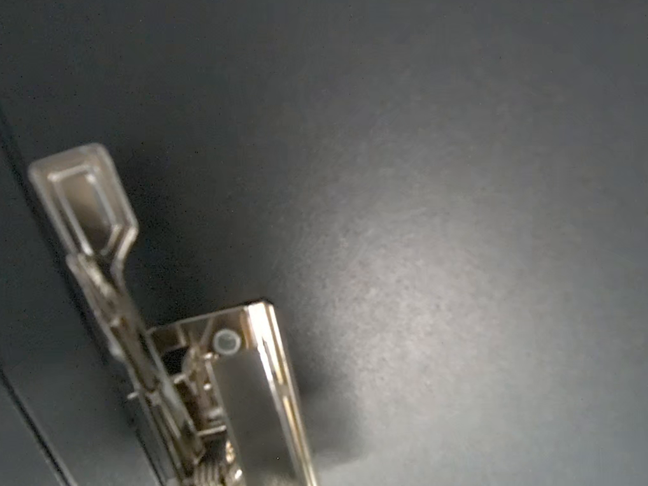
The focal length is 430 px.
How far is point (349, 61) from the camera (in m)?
0.072
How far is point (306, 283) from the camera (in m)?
0.087
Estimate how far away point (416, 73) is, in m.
0.074
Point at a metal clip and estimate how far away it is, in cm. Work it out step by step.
Location: (208, 365)
Endpoints: (142, 412), (283, 348)
Size in pixels = sqrt((283 - 142)**2 + (412 - 348)**2) = 155 px
True size ~ 3.0 cm
Depth = focal length * true size / size in pixels = 430 * 3.0 / 155 = 8.3 cm
